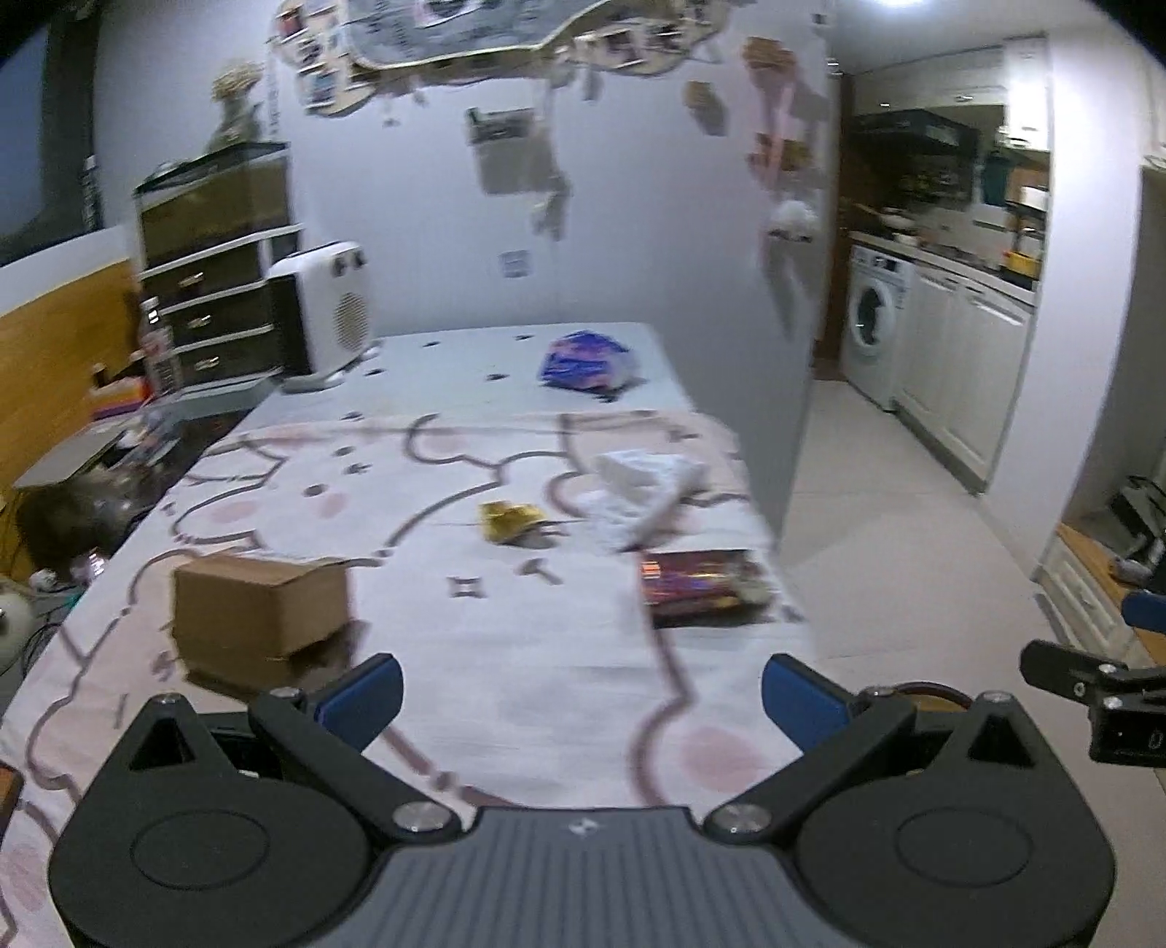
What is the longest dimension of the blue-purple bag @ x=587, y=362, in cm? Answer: The estimate for the length of the blue-purple bag @ x=587, y=362 is 13.6 cm.
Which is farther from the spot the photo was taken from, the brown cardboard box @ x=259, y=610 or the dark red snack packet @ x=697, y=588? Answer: Between the brown cardboard box @ x=259, y=610 and the dark red snack packet @ x=697, y=588, the one lying at greater depth is the dark red snack packet.
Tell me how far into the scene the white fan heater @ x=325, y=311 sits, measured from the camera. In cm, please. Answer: Seen from the camera, the white fan heater @ x=325, y=311 lies at a depth of 79.0 cm.
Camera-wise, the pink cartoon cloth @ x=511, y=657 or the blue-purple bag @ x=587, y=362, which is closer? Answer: Of the pink cartoon cloth @ x=511, y=657 and the blue-purple bag @ x=587, y=362, the one in front from the camera's view is the pink cartoon cloth.
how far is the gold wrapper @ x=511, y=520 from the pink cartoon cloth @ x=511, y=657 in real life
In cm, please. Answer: Straight-line distance, the pink cartoon cloth @ x=511, y=657 to the gold wrapper @ x=511, y=520: 13.9 cm.
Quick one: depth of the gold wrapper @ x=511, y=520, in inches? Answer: In this image, the depth of the gold wrapper @ x=511, y=520 is roughly 18.4 in.
